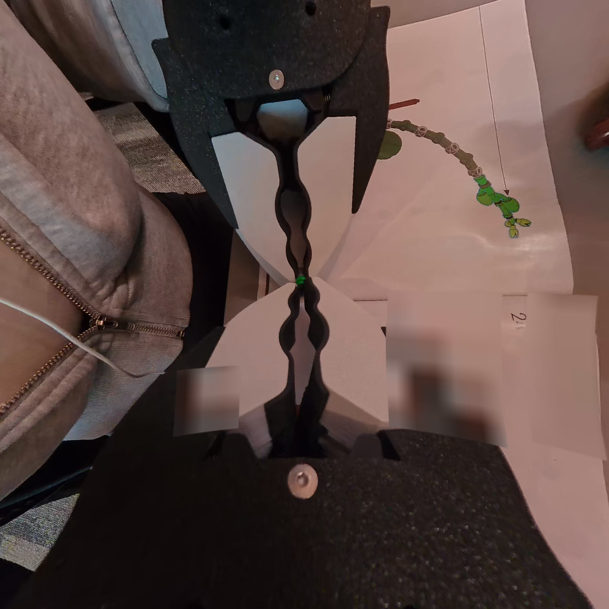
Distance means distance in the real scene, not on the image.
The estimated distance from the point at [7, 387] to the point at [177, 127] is 0.159 m.
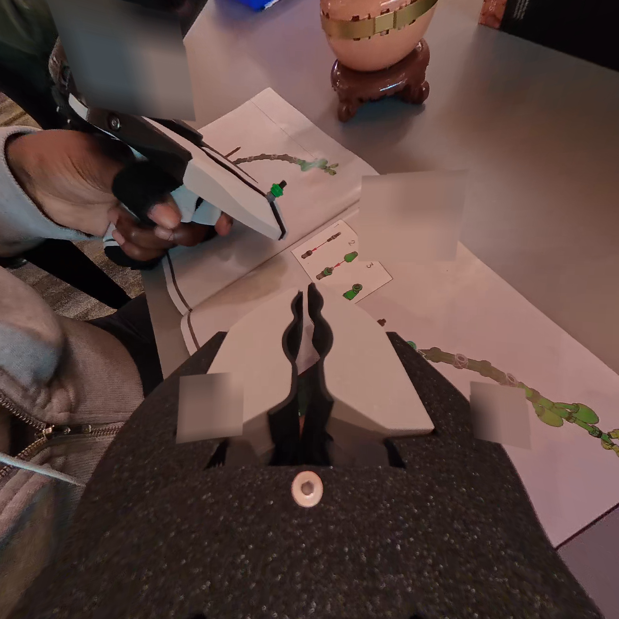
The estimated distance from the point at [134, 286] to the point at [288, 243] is 1.273 m.
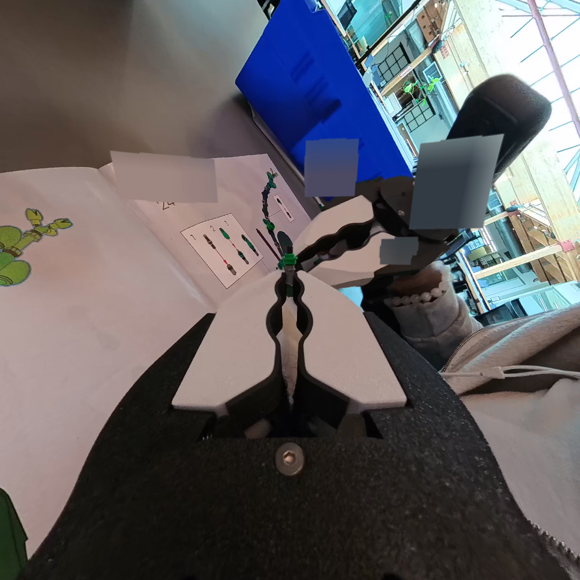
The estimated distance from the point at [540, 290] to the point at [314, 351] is 6.513 m.
